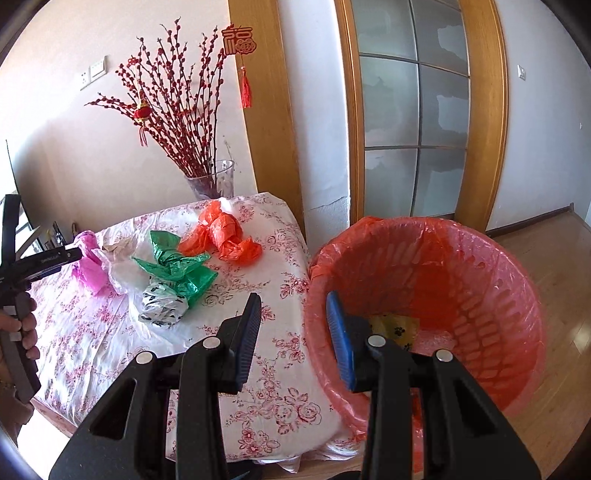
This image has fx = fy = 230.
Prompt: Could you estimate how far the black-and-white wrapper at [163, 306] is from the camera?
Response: It's roughly 0.196 m from the lens.

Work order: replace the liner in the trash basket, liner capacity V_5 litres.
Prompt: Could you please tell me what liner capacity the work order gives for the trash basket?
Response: The work order gives a liner capacity of V_5 litres.

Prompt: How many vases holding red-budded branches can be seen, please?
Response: One vase

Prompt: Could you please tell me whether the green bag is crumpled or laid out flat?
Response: It is crumpled.

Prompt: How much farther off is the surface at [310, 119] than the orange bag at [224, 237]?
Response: Close to 0.453 m.

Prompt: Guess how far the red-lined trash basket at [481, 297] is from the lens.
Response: It's 0.247 m away.

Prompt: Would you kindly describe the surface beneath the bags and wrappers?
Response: They are on a table covered with a white cloth that has a red floral pattern.

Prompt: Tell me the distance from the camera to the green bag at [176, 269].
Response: About 0.252 m.

